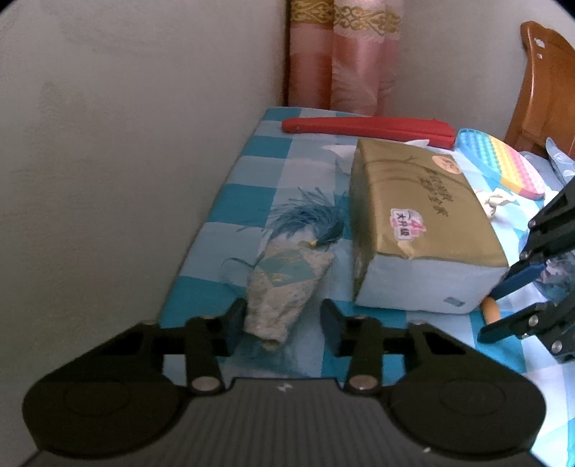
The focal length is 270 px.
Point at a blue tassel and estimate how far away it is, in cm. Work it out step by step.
Position in the image: (316, 213)
Opposite edges: (272, 209), (344, 221)
Apparent size = √((344 - 272)² + (221 - 209)²) = 73 px
Actual size ≈ 6.1 cm
Distance from the camera = focal length · actual size / apparent size = 270 · 6.1 / 73 = 22.6 cm
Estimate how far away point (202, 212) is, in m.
0.22
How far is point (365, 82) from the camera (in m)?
0.40
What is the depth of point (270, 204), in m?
0.23
